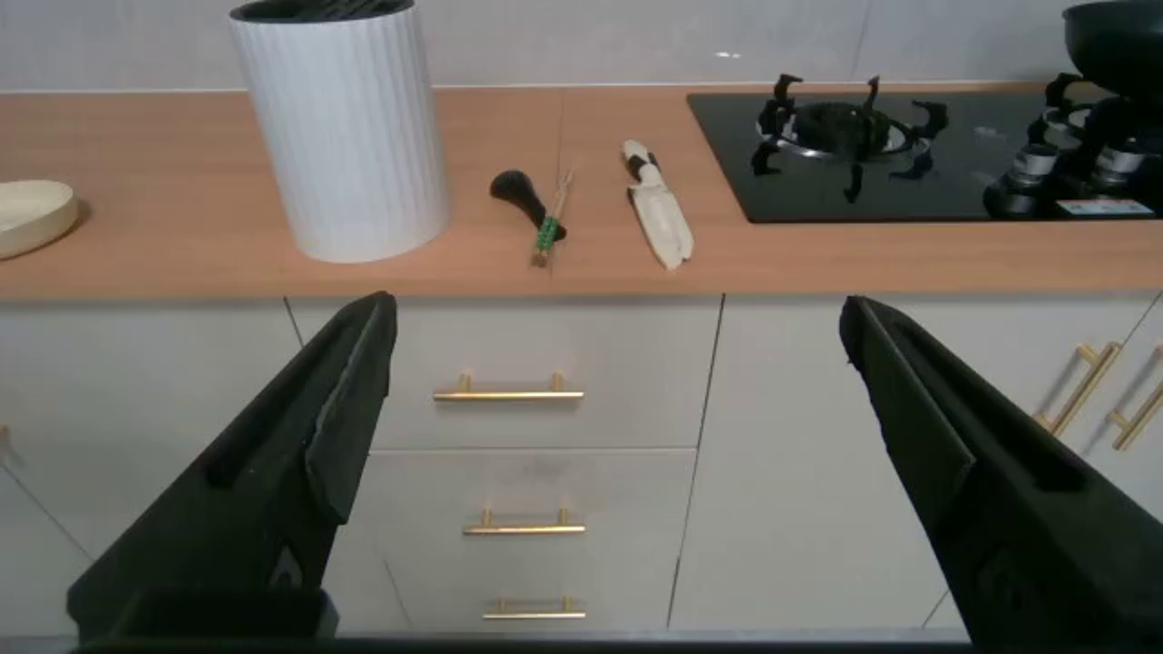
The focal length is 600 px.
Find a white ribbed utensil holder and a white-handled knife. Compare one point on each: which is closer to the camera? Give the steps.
White ribbed utensil holder: at (342, 126), depth ≈ 44.0 cm
White-handled knife: at (658, 206), depth ≈ 56.7 cm
Depths: 44.0 < 56.7
Closer to the camera: white ribbed utensil holder
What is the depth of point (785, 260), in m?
0.514
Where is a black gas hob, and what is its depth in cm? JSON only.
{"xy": [927, 148], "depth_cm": 70.3}
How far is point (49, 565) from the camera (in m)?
0.825
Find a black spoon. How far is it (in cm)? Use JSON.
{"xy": [522, 191], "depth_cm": 57.6}
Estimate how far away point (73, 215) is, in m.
0.558
